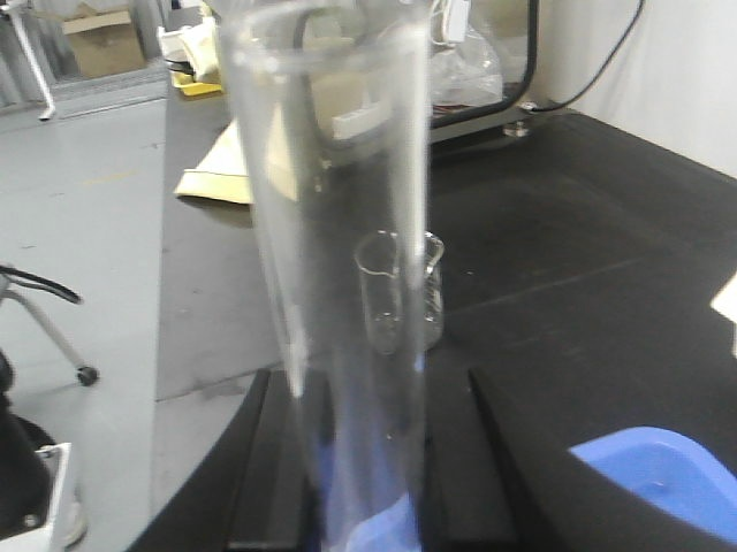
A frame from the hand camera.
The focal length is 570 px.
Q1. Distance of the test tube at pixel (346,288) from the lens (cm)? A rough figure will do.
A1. The depth is 9 centimeters.

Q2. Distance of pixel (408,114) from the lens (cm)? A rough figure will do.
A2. The depth is 8 centimeters.

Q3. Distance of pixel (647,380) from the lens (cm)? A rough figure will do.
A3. The depth is 50 centimeters.

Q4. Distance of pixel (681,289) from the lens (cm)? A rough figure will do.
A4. The depth is 60 centimeters.

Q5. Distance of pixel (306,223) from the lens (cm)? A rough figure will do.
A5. The depth is 8 centimeters.

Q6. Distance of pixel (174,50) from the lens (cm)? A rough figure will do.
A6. The depth is 148 centimeters.

